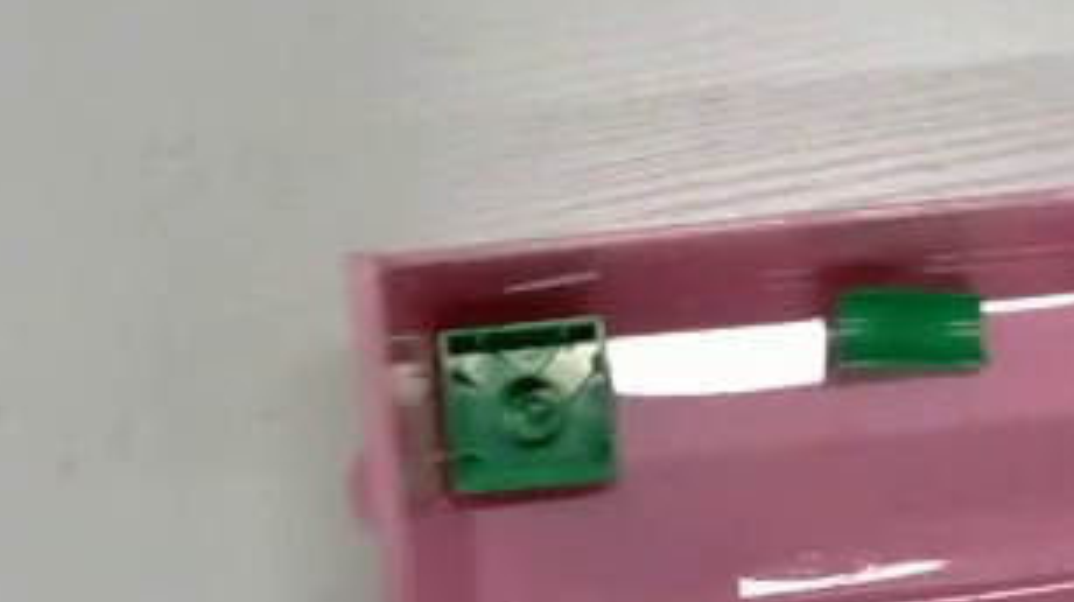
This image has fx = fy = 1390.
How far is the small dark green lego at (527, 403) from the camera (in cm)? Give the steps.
True size ≈ 3.1 cm
Endpoints: (520, 327), (535, 487)
Size in the image = √((535 - 520)² + (487 - 327)²) = 161 px
Depth = focal length × true size / size in the image = 1390 × 3.1 / 161 = 26.8 cm
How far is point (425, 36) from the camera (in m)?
0.286
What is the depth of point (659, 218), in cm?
29.1
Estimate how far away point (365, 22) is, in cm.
28.5
